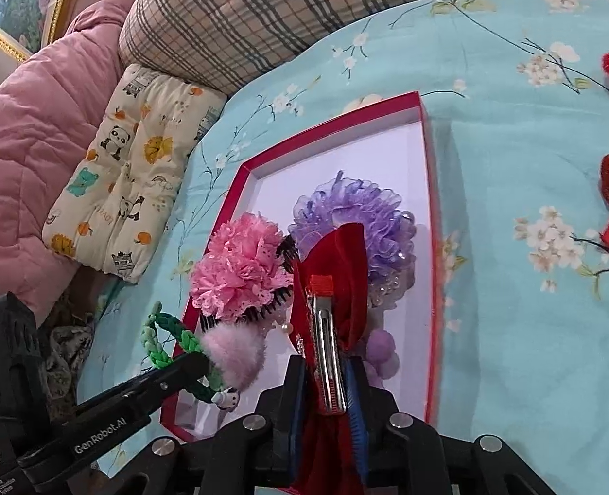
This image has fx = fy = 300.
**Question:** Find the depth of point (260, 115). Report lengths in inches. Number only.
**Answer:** 16.2

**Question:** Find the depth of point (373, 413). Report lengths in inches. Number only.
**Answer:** 3.0

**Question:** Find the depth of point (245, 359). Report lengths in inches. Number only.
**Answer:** 7.4

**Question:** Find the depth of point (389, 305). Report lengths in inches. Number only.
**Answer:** 6.6

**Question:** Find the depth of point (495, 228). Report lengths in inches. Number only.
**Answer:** 6.0

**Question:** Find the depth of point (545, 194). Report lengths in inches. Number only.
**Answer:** 5.5

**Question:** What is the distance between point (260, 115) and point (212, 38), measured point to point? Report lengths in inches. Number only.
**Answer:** 8.4

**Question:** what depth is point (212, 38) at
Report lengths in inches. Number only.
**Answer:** 16.9

